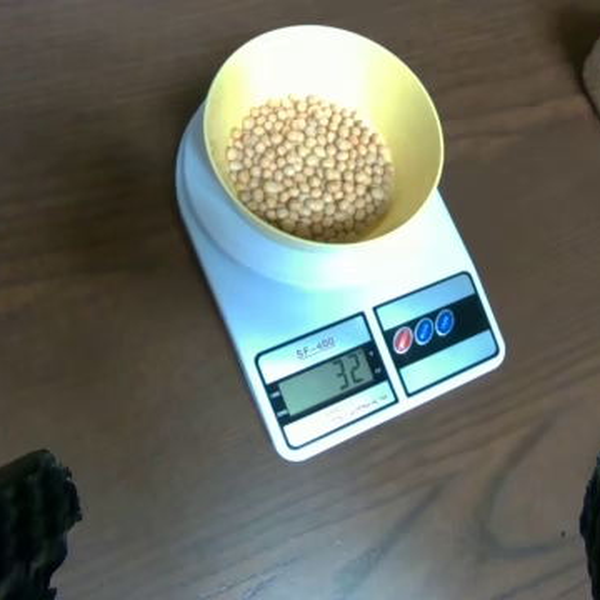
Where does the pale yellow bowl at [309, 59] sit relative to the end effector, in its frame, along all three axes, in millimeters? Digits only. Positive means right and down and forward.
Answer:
(-13, -61, 239)
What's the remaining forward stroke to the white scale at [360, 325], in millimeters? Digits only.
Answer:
198
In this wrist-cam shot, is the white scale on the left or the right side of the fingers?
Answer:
right
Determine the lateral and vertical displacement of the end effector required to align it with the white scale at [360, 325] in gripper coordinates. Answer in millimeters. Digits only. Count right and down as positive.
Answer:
(15, 75)
